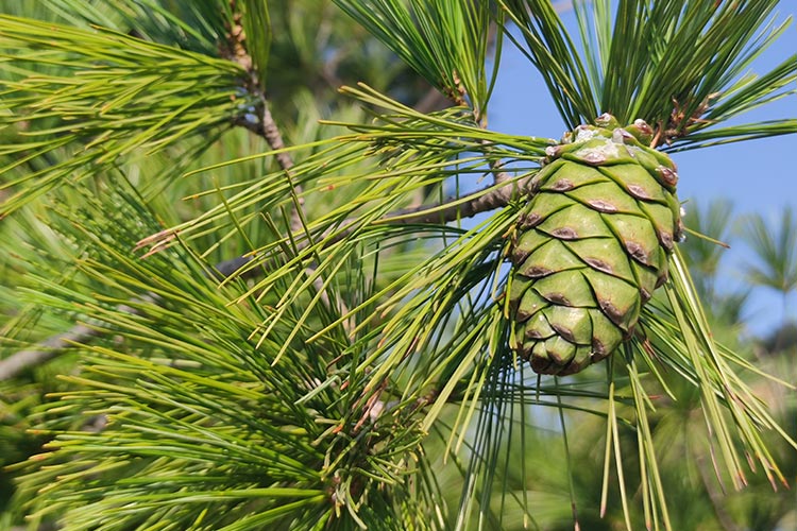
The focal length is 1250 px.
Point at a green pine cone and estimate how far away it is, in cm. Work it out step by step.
Location: (592, 244)
Endpoints: (547, 372), (637, 121)
Span in pixels = sqrt((637 - 547)**2 + (372 - 121)**2) = 267 px
Real span ~ 11.3 cm
Distance from the camera = focal length * real span / span in pixels = 1250 * 11.3 / 267 = 52.9 cm
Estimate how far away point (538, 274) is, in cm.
52.9
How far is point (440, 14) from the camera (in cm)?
64.7
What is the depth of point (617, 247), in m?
0.526
